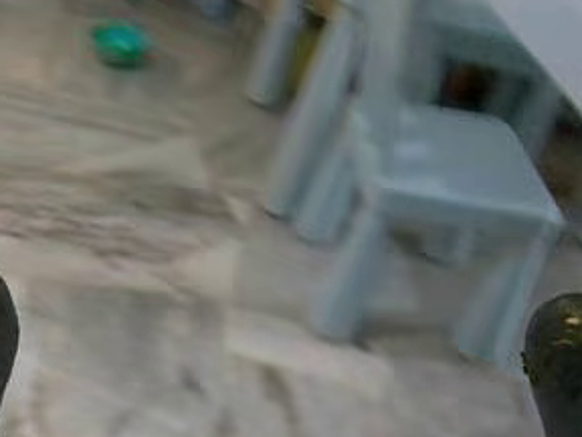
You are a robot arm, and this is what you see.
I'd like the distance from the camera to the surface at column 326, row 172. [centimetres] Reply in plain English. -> Roughly 144.4 cm from the viewpoint.
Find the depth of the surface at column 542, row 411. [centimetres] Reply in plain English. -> It's roughly 10.3 cm from the lens.
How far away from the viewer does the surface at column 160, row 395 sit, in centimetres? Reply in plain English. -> Around 112.1 cm.
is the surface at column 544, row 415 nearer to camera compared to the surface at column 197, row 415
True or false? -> True
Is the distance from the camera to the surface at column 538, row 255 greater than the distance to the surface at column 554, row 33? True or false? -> True
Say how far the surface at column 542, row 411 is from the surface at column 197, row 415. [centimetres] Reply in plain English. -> My estimate is 104.8 cm.
